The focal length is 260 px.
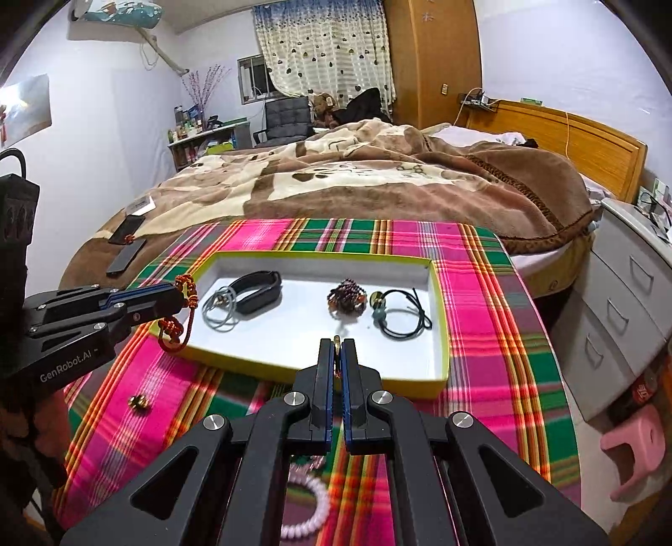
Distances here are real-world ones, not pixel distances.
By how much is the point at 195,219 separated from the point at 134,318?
650mm

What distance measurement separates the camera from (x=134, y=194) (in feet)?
4.928

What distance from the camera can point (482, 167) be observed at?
2.499 feet

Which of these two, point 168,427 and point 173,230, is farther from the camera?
point 173,230

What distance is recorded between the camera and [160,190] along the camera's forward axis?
2.806 feet

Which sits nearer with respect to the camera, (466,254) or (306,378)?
(306,378)

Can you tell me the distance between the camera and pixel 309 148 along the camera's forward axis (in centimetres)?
116.3

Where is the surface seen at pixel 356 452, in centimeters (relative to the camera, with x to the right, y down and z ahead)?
(0.7, 5.3, 6.7)

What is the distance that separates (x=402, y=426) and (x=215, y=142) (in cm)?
267.7

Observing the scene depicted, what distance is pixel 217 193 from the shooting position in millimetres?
769

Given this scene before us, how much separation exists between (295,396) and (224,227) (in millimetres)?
462

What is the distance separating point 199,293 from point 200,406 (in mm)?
156

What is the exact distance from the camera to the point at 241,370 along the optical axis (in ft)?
0.673

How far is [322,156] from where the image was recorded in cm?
103.9

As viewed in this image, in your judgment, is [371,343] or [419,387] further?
[371,343]

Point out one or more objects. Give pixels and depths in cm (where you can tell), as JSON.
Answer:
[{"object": "small gold ring", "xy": [336, 340]}, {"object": "phone", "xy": [126, 256], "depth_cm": 54.3}, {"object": "pink bead bracelet", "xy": [307, 508]}, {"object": "dark bead bracelet", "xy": [347, 296]}, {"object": "red braided cord bracelet", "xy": [181, 324]}, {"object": "green bead", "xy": [399, 315], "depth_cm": 25.4}]

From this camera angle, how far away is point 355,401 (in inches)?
3.06

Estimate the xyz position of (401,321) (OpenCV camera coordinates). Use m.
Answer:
(0.067, 0.039, 0.249)
